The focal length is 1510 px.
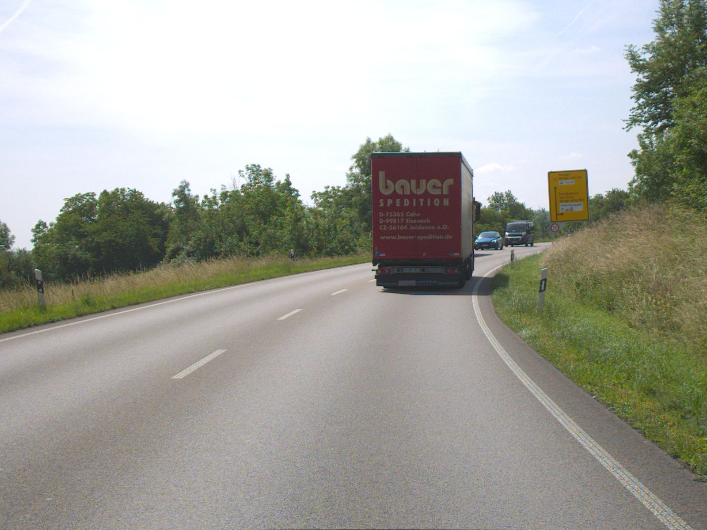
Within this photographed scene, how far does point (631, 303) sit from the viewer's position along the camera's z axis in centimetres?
3034

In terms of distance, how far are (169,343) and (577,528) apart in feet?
47.5

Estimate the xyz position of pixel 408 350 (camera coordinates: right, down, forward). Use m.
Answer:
(0.74, 1.15, 20.45)

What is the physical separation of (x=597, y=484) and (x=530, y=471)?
0.58 meters

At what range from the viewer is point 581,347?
21.1m

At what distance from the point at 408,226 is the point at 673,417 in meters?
28.9

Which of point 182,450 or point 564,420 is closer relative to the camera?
point 182,450

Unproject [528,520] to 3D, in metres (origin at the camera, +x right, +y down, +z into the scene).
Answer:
(0.96, 1.39, 8.28)

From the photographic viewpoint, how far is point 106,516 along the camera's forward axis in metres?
8.39

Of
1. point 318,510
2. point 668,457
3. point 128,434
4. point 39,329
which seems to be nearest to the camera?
point 318,510

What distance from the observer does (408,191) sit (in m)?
42.0

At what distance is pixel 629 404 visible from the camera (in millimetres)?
14165

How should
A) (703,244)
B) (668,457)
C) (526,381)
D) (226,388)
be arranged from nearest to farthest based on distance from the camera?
(668,457) → (226,388) → (526,381) → (703,244)

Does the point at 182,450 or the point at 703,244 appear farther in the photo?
the point at 703,244

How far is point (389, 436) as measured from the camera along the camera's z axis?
38.7 ft

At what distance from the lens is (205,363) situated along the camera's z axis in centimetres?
1845

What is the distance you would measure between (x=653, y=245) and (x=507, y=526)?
1167 inches

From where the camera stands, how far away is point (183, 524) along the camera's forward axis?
8.11m

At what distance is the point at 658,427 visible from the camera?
12.5 m

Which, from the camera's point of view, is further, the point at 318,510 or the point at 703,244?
the point at 703,244

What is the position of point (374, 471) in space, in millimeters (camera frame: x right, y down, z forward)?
(136, 1348, 9954)

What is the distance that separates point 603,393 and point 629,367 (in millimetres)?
2675

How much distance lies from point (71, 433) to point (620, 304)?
802 inches
